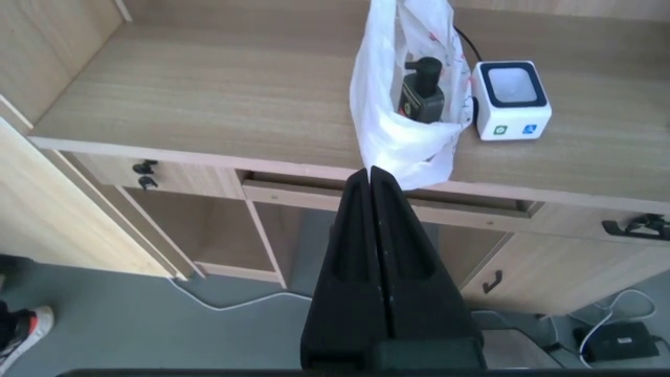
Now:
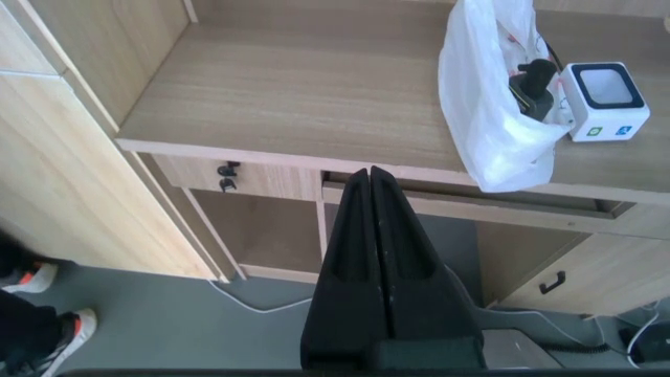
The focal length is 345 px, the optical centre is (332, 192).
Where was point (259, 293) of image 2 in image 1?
[217, 291]
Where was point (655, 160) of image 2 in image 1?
[561, 159]
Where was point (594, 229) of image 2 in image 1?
[514, 229]
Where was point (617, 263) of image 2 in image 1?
[548, 262]
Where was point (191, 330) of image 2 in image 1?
[147, 327]
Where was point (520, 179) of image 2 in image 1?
[416, 177]
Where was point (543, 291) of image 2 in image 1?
[486, 290]
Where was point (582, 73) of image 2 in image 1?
[490, 72]
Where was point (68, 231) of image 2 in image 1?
[15, 229]
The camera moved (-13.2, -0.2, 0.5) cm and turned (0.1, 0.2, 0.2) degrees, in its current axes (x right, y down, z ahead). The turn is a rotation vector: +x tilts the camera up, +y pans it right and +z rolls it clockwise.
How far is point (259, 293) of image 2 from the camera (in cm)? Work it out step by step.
In image 1: (217, 291)
Lens distortion: small
Without the rotation = (217, 291) rotated by (-0.1, -0.2, -0.2) degrees = (216, 292)
Disparity in x = 216 − 259 = -43 px
Pixels from centre = 216 − 332 = -116 px
Depth = (focal length × move right − pixels from centre × move ahead) ÷ disparity = (345 × (-13.2) − (-116) × 0.5) ÷ (-43) = (-4554 − (-58)) ÷ (-43) = -4496 ÷ (-43) = 104.6 cm
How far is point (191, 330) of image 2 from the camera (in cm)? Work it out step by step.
In image 1: (147, 327)
Lens distortion: small
Without the rotation = (147, 327) rotated by (-0.1, -0.2, -0.2) degrees = (146, 329)
Disparity in x = 146 − 191 = -45 px
Pixels from centre = 146 − 332 = -186 px
Depth = (focal length × move right − pixels from centre × move ahead) ÷ disparity = (345 × (-13.2) − (-186) × 0.5) ÷ (-45) = (-4554 − (-93)) ÷ (-45) = -4461 ÷ (-45) = 99.1 cm
